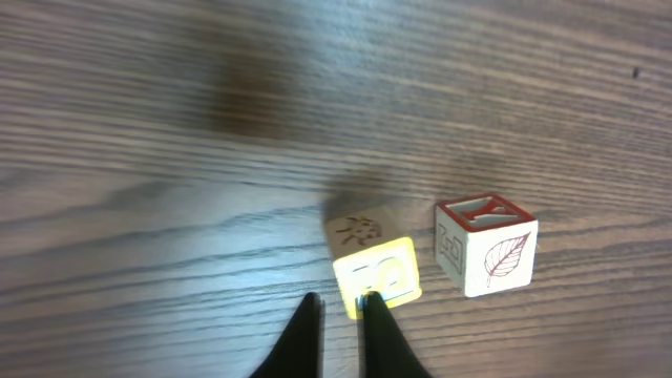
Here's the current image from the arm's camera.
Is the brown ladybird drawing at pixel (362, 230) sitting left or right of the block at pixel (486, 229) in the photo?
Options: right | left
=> left
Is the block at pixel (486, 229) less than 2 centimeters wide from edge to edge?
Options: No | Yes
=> No
